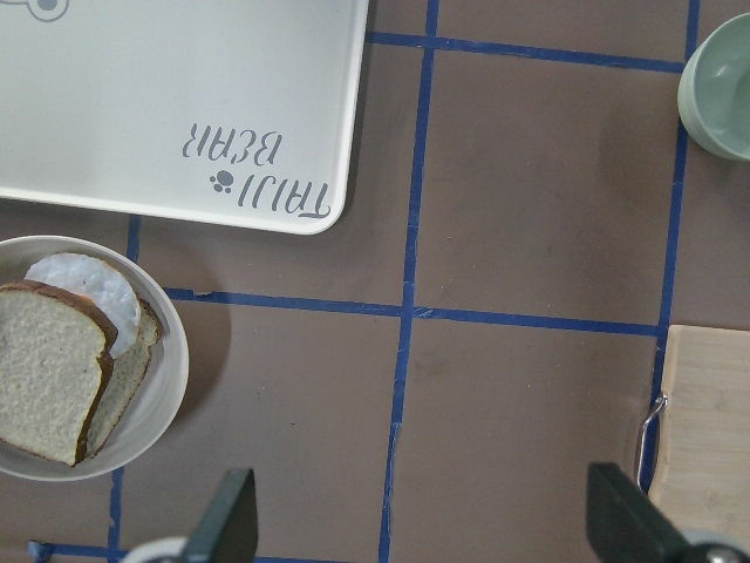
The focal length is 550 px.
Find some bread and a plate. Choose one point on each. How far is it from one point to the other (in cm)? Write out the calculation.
Bread: at (59, 337), depth ≈ 42.3 cm
Plate: at (152, 409), depth ≈ 46.4 cm
Gap across the image ≈ 8.7 cm
Depth gap = 46.4 - 42.3 = 4.1 cm
Distance = √(gap across the image² + depth gap²) = √(8.7² + 4.1²) = 9.6 cm
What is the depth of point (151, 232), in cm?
47.6
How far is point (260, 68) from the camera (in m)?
0.47
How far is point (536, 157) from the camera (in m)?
0.49
